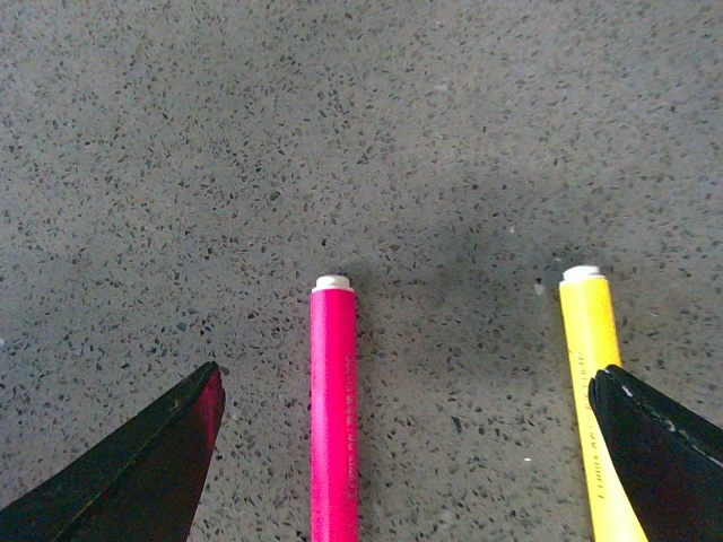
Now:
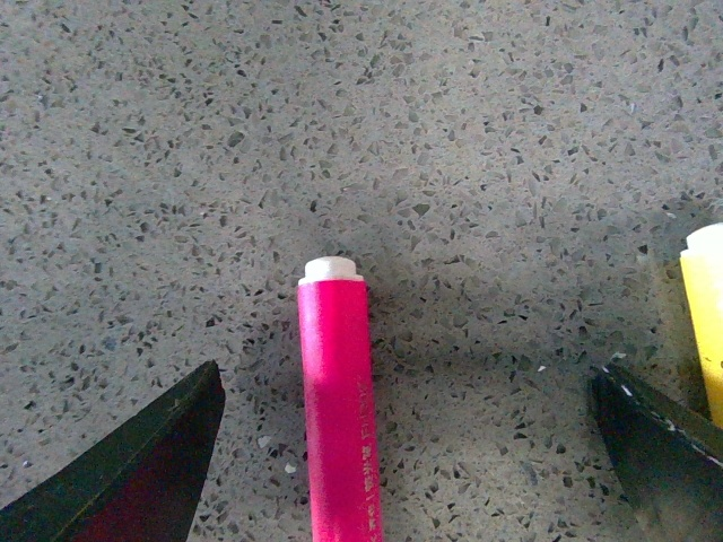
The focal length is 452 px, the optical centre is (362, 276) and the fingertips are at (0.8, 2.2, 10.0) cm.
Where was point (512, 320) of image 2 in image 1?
[450, 323]
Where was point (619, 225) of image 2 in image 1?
[524, 264]
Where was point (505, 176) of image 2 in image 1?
[451, 229]
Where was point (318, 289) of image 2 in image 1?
[324, 295]
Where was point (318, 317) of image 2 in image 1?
[323, 314]
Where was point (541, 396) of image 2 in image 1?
[467, 374]
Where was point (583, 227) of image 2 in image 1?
[500, 264]
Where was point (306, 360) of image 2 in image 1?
[314, 342]
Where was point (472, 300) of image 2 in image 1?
[425, 309]
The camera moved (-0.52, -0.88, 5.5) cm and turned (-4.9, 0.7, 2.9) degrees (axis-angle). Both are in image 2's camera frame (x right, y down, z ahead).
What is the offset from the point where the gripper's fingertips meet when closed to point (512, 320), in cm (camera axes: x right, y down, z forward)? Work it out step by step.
Match in image 1: (450, 323)
Lens distortion: small
Without the rotation = (450, 323) rotated by (4.9, -0.7, -2.9) degrees = (445, 280)
Shift in x = 445 − 512 = -67 px
Pixels from centre = 445 − 362 = 83 px
Depth = (focal length × move right − pixels from centre × move ahead) ÷ shift = (452 × (-0.52) − 83 × 5.5) ÷ (-67) = (-235.04 − 456.5) ÷ (-67) = -691.54 ÷ (-67) = 10.3 cm
Right of the camera = (x − centre x) × depth ÷ focal length = (512 − 362) × 10.3 ÷ 452 = 3.4 cm
Down from the camera = (y − centre y) × depth ÷ focal length = (320 − 276) × 10.3 ÷ 452 = 1.0 cm
From the fingertips = (right, down, depth) − fingertips = (3.4, 1.0, 10.3) − (0.8, 2.2, 10.0) = (2.6, -1.2, 0.3) cm
Is that point where the fingertips would close? maybe
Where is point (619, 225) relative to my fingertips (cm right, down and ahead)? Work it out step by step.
Match in image 1: (524, 264)
Lens distortion: small
Without the rotation = (524, 264) rotated by (4.9, -0.7, -2.9) degrees = (517, 217)
Shift in x = 517 − 619 = -102 px
Pixels from centre = 517 − 362 = 155 px
Depth = (focal length × move right − pixels from centre × move ahead) ÷ shift = (452 × (-0.52) − 155 × 5.5) ÷ (-102) = (-235.04 − 852.5) ÷ (-102) = -1087.54 ÷ (-102) = 10.7 cm
Right of the camera = (x − centre x) × depth ÷ focal length = (619 − 362) × 10.7 ÷ 452 = 6.1 cm
Down from the camera = (y − centre y) × depth ÷ focal length = (225 − 276) × 10.7 ÷ 452 = -1.2 cm
From the fingertips = (right, down, depth) − fingertips = (6.1, -1.2, 10.7) − (0.8, 2.2, 10.0) = (5.3, -3.4, 0.7) cm
Is that point where the fingertips would close? no
